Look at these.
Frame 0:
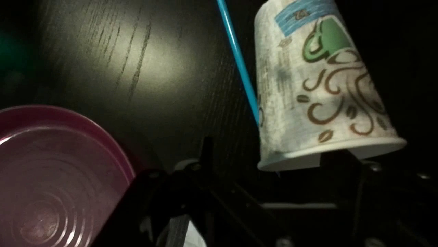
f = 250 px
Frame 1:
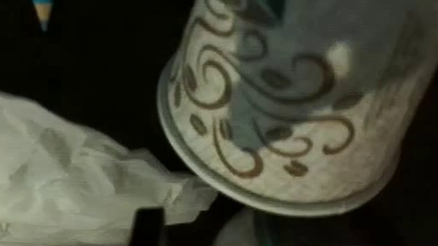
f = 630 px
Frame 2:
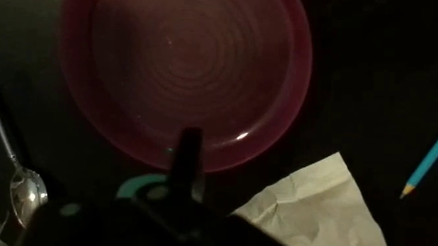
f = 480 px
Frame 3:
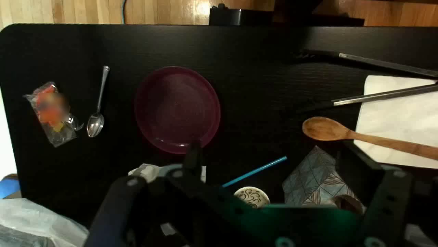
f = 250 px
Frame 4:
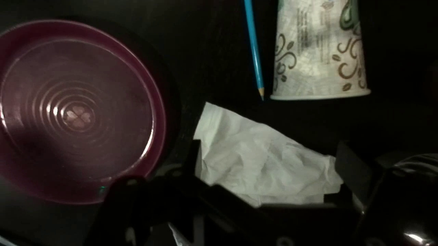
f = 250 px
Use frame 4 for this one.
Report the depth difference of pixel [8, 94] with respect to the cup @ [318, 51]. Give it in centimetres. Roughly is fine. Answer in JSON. {"result_cm": 5}
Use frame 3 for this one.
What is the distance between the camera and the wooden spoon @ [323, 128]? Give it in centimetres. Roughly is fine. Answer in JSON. {"result_cm": 48}
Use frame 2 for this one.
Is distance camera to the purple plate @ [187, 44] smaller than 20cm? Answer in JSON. {"result": false}
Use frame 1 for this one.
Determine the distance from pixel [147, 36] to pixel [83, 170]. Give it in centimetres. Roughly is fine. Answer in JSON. {"result_cm": 7}
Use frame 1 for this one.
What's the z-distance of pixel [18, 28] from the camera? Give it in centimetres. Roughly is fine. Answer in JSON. {"result_cm": 24}
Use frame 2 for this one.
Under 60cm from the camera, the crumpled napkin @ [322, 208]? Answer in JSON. {"result": true}
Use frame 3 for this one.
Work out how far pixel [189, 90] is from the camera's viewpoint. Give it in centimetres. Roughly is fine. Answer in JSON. {"result_cm": 53}
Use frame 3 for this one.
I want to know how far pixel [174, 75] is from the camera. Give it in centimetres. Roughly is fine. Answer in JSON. {"result_cm": 52}
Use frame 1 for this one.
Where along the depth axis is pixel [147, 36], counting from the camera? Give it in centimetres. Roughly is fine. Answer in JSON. {"result_cm": 25}
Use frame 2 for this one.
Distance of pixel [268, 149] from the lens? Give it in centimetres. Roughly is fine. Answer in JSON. {"result_cm": 38}
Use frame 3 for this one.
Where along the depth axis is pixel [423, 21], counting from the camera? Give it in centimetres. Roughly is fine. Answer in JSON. {"result_cm": 107}
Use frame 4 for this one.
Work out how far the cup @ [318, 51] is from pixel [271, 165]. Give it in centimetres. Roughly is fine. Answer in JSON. {"result_cm": 14}
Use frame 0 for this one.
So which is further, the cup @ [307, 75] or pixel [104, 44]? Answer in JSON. {"result": "pixel [104, 44]"}
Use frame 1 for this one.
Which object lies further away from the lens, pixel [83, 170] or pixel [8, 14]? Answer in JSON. {"result": "pixel [83, 170]"}
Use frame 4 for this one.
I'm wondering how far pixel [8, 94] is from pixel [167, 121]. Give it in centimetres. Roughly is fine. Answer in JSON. {"result_cm": 16}
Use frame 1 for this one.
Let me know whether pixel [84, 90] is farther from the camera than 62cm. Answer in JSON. {"result": false}
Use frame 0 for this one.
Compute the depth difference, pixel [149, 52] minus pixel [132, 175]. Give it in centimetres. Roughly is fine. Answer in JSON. {"result_cm": 4}
